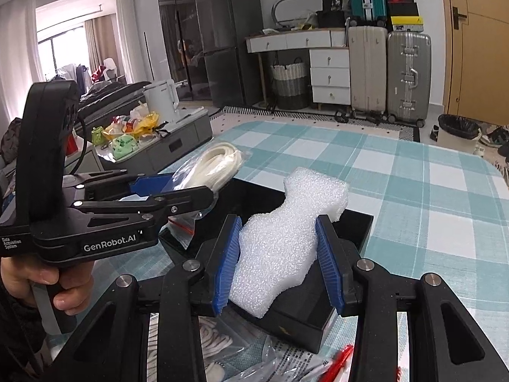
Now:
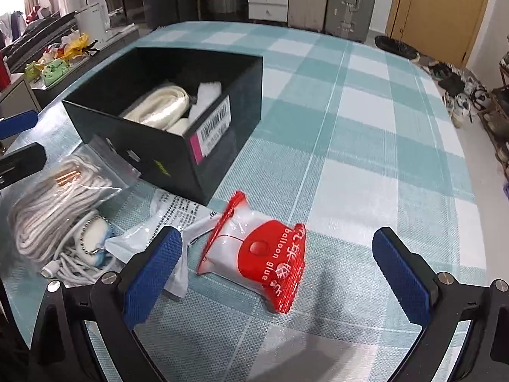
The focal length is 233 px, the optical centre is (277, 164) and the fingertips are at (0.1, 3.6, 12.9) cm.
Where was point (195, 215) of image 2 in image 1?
[308, 363]
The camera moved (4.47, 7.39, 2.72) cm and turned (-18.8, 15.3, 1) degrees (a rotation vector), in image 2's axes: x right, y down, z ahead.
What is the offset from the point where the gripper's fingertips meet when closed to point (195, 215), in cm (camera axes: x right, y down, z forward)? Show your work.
Match in image 1: (308, 363)
Lens distortion: too large to triangulate
Depth ≈ 16.0 cm
Right of the camera ≈ -6.0 cm
Down from the camera ≈ 3.7 cm
From the fingertips = (right, down, depth) - fingertips = (-6.0, 3.7, 16.0) - (0.1, 3.6, 12.9) = (-6.1, 0.1, 3.1) cm
Would the fingertips close on that exact spot? no
